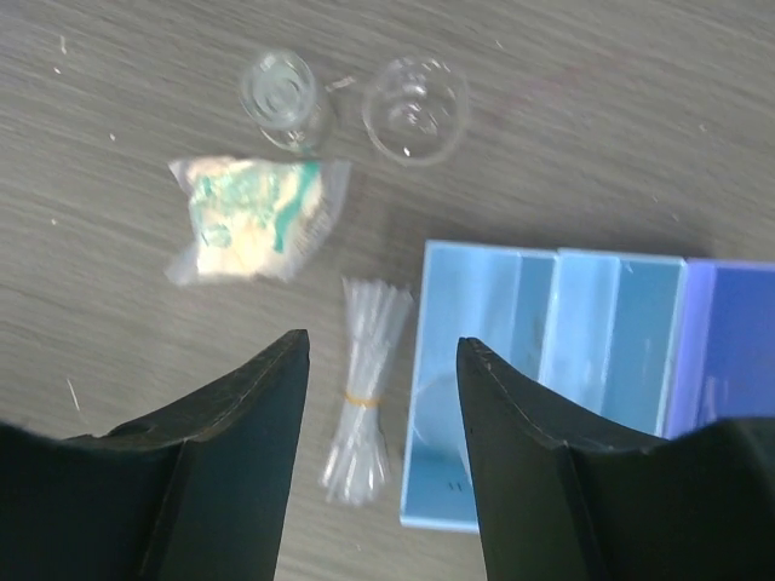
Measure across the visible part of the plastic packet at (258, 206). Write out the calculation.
Actual span ≈ 7.5 cm
Edges: (256, 275), (260, 160)
Apparent span = √((260 − 256)² + (275 − 160)²) = 115 px
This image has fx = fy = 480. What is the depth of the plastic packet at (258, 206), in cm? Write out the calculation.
Depth = focal length × actual span ÷ apparent span = 480 × 7.5 ÷ 115 = 31.3 cm
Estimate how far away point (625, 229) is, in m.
0.34
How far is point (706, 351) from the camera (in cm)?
34.2
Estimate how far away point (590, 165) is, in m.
0.33
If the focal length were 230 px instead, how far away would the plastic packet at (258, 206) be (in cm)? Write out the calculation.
Depth = focal length × actual span ÷ apparent span = 230 × 7.5 ÷ 115 = 15.0 cm
